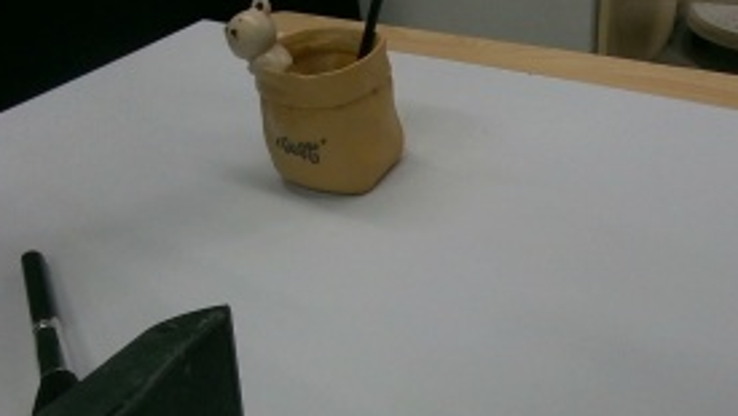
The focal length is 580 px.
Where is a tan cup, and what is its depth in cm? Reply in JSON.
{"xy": [331, 124], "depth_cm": 32.2}
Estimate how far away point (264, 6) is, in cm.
30.9
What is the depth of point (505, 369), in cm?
24.7
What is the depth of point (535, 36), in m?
1.51
